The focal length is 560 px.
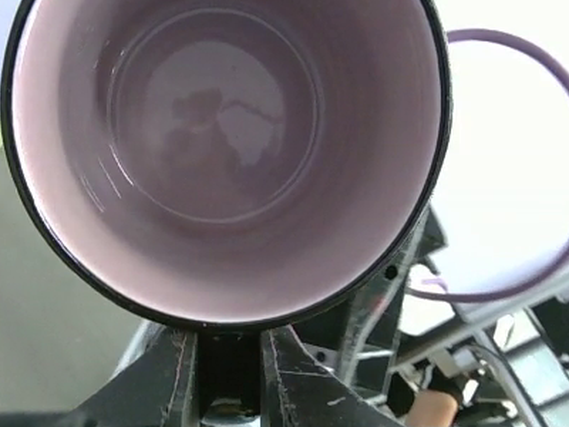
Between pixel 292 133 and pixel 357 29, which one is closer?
pixel 357 29

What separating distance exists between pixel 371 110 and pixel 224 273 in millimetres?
50

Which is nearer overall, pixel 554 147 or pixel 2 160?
pixel 2 160

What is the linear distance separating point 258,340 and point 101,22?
0.250ft

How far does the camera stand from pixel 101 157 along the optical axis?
5.18 inches

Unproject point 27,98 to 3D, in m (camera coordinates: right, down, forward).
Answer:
(-0.049, -0.022, 0.102)

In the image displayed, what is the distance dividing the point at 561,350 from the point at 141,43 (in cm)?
100.5

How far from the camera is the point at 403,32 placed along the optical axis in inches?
4.40

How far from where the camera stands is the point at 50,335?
0.599 m

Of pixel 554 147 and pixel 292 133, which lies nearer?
pixel 292 133

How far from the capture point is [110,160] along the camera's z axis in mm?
134

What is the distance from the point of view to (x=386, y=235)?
0.114m

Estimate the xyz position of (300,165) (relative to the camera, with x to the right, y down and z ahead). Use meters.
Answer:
(0.004, -0.012, 0.145)

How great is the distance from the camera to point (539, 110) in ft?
2.571

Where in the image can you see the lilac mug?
(224, 118)

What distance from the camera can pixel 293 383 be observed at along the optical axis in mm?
90

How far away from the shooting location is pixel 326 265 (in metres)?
0.121

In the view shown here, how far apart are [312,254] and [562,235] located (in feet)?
2.688
